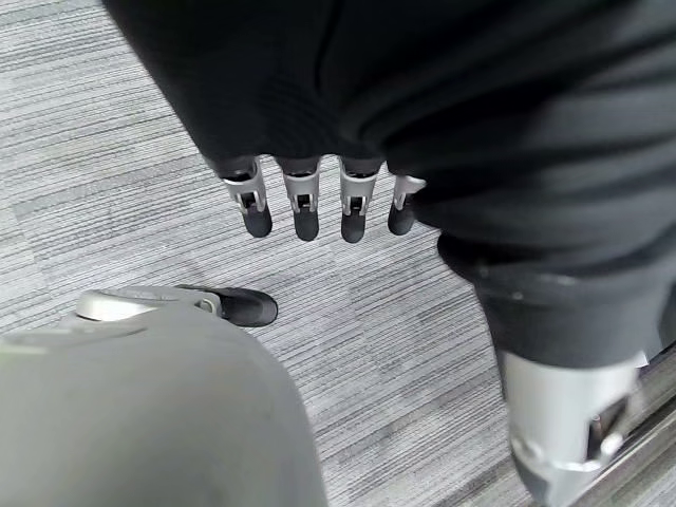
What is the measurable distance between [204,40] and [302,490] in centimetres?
16.3

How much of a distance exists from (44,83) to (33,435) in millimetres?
617

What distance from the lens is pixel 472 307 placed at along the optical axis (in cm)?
70.0

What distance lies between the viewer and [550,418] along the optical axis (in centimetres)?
6.7

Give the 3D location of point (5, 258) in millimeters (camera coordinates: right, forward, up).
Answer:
(-491, 470, 22)

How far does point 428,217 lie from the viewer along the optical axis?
6.8cm

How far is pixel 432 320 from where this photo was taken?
2.205ft

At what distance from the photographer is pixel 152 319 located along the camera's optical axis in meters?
0.190

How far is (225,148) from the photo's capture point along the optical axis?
0.086 metres

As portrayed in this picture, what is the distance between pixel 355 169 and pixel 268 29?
0.281ft

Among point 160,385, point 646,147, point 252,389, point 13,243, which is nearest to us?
point 646,147

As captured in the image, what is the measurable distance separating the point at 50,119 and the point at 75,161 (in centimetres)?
6.9

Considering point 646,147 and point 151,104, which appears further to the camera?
point 151,104

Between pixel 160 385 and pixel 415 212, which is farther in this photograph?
pixel 160 385

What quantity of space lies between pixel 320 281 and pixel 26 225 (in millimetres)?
446

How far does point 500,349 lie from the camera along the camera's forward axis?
72 millimetres

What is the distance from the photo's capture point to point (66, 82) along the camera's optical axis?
492mm

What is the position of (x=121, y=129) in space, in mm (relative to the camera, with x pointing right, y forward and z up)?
(-349, 514, 225)

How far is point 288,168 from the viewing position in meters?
0.127

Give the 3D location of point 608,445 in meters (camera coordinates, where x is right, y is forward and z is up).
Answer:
(0.059, 0.074, -0.039)

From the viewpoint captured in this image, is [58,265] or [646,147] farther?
[58,265]

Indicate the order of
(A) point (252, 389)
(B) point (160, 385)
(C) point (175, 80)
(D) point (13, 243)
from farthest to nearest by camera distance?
1. (D) point (13, 243)
2. (A) point (252, 389)
3. (B) point (160, 385)
4. (C) point (175, 80)

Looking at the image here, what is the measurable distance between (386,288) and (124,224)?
0.456 meters
